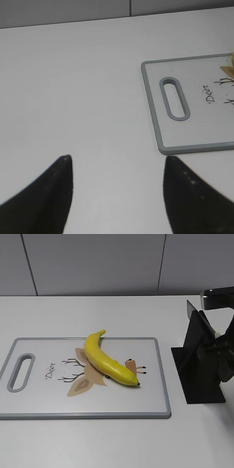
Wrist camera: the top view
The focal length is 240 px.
**Q: lateral offset of the board at column 200, row 127 from the end effector's fingertips. (in m) Roughly is fine. Number only. Count right as positive.**
0.14

**What's the approach-axis offset to the board at column 200, row 127 from the fingertips, in m? Roughly is fine. Number only.**
0.26

